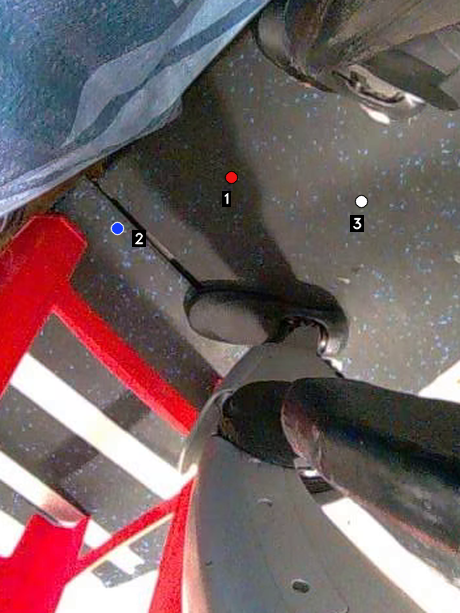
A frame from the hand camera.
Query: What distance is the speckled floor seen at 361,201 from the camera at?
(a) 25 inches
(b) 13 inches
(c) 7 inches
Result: a
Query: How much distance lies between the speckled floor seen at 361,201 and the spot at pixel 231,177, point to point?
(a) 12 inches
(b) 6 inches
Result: b
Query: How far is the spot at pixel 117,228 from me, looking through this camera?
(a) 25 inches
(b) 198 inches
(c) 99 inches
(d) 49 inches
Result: a
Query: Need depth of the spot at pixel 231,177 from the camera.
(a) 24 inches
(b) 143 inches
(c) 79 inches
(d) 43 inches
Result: a
